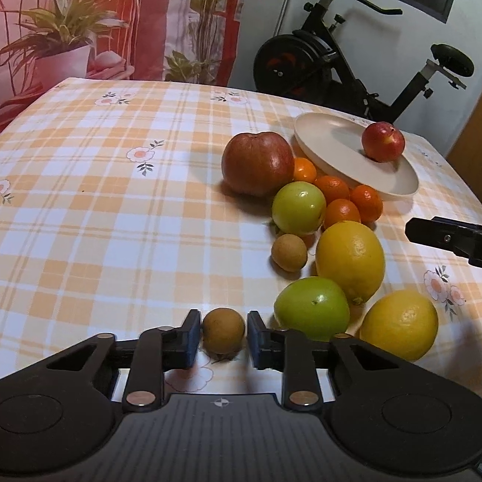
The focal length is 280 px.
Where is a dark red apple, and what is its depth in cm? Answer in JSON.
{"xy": [257, 163], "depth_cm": 22.1}
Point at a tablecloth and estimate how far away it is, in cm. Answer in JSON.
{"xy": [79, 223], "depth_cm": 21.4}
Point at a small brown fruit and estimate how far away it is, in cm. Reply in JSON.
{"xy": [223, 329], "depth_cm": 14.8}
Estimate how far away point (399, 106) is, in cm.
91.4
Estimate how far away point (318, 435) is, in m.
0.046
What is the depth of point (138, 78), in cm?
64.9
